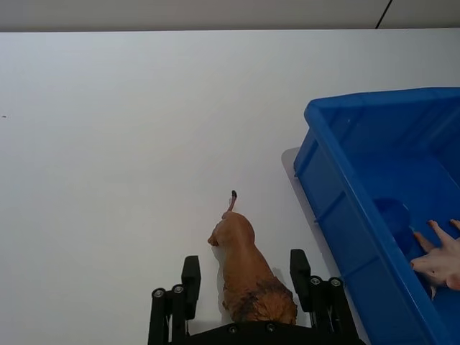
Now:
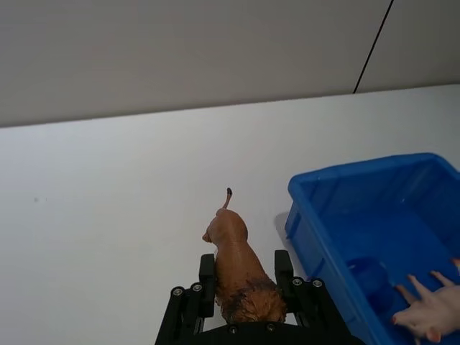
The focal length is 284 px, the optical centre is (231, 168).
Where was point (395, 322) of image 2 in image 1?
[413, 268]
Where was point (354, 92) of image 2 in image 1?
[377, 27]
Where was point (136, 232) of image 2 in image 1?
[123, 160]
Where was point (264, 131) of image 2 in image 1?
[274, 61]
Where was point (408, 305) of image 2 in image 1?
[425, 252]
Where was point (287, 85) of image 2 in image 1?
[303, 12]
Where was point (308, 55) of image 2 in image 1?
out of view
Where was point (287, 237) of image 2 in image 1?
[296, 175]
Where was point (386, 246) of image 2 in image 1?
[404, 190]
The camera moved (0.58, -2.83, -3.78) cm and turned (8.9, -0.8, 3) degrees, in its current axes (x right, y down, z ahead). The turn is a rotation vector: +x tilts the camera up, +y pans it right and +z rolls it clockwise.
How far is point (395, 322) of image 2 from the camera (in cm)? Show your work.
Match in image 1: (413, 268)
Lens distortion: small
With the camera's turn undone = (413, 268) rotated by (-8.9, 0.8, -3) degrees = (438, 311)
Parallax in x = 438 - 395 = 43 px
Pixels from centre = 438 - 231 = 207 px
Depth = (focal length · move right - pixels from centre · move ahead) / parallax = (284 · 0.58 - 207 · (-3.78)) / 43 = (164.72 - (-782.46)) / 43 = 947.18 / 43 = 22.0 cm
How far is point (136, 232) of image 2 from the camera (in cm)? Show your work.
Match in image 1: (123, 160)
Lens distortion: small
With the camera's turn undone = (123, 160) rotated by (-8.9, 0.8, -3) degrees = (127, 210)
Parallax in y = 210 - 232 = -22 px
Pixels from centre = 210 - 168 = 42 px
Depth = (focal length · move down - pixels from centre · move ahead) / parallax = (284 · (-2.83) - 42 · (-3.78)) / (-22) = (-803.72 - (-158.76)) / (-22) = -644.96 / (-22) = 29.3 cm
